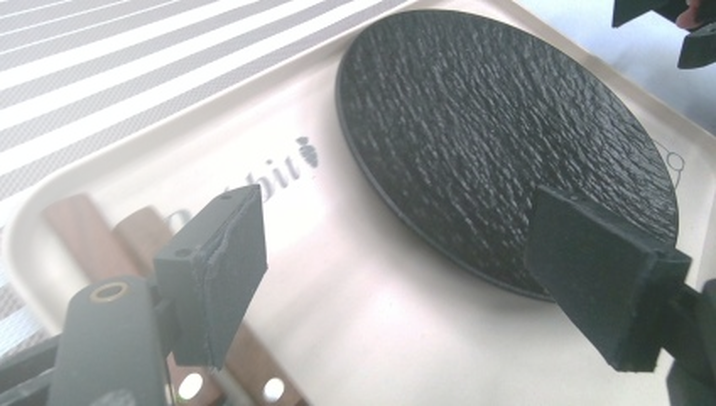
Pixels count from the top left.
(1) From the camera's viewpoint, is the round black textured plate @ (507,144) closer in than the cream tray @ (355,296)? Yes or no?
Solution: no
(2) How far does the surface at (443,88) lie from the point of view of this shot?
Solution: 23.0 cm
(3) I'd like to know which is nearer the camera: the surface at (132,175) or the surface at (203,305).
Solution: the surface at (203,305)
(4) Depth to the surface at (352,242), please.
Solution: 17.2 cm
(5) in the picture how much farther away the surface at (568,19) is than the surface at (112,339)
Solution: 30.1 cm
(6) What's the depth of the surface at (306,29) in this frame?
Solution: 25.0 cm
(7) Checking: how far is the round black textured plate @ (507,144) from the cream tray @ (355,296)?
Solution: 13.2 cm
